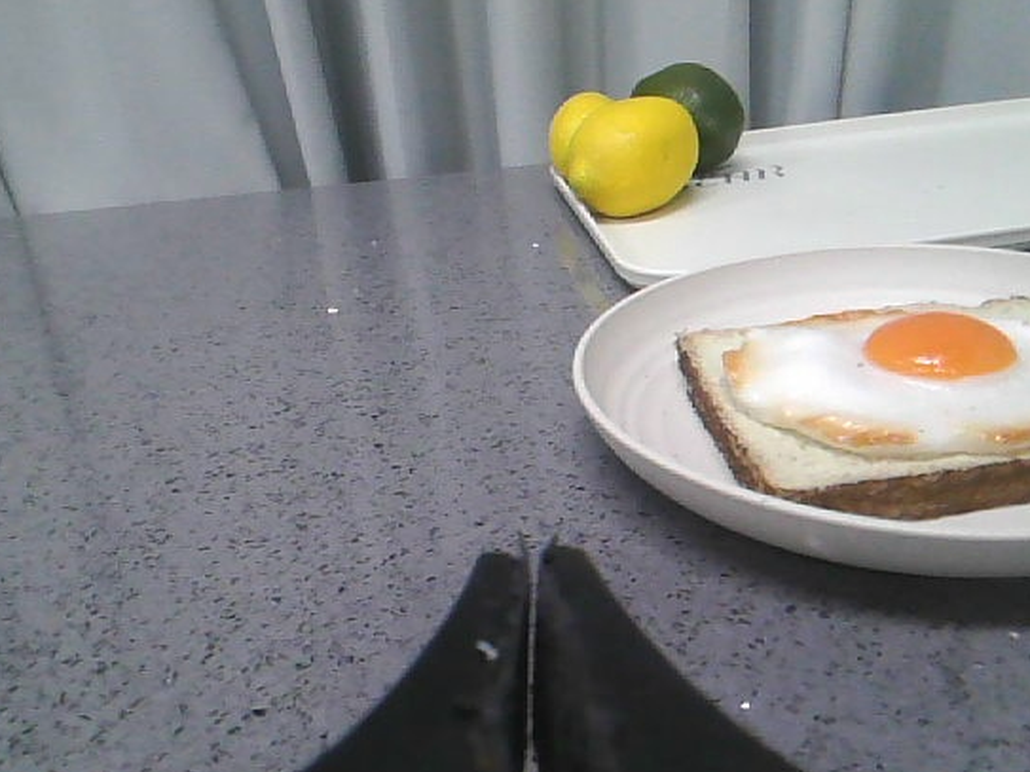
> ok so the round white plate and the yellow lemon @ x=630, y=156, which one is further away from the camera in this shot
the yellow lemon
> Determine whether the yellow lemon @ x=630, y=156 is narrower than 0.2 m. Yes or no?
yes
> What's the distance between the yellow lemon @ x=630, y=156 and the white tray @ x=985, y=175 (m)?
~0.210 m
